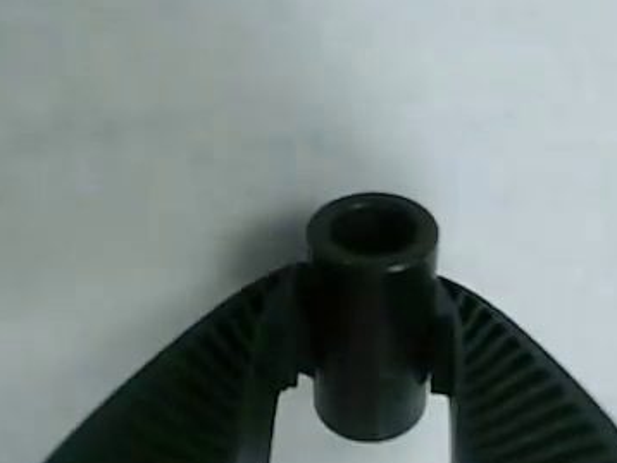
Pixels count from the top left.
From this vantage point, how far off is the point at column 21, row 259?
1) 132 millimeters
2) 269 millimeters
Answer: 1)
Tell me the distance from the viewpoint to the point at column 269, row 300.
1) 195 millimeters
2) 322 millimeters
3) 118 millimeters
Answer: 3)
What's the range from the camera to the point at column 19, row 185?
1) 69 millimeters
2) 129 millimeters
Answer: 2)
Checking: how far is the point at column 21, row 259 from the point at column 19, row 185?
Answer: 12 millimeters.
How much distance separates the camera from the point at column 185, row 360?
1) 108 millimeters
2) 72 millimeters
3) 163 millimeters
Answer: 1)
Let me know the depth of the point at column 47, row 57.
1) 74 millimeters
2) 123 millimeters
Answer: 2)
